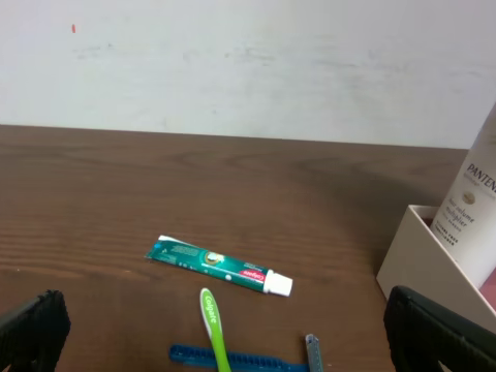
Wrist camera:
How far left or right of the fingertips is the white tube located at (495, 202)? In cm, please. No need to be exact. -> 19 cm right
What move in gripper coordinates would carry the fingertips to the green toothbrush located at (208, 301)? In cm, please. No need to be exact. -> 1 cm left, then 14 cm down, then 14 cm forward
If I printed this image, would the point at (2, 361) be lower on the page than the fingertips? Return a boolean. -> true
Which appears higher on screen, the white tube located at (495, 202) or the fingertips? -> the white tube located at (495, 202)
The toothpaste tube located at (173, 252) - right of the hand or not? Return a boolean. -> false
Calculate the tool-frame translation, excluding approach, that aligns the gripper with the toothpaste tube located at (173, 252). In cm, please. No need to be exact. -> 4 cm left, then 13 cm down
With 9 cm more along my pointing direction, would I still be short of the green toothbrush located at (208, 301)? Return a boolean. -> true
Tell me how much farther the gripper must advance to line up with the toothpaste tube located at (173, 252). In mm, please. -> about 200 mm
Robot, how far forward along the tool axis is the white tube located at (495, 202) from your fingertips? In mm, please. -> about 125 mm
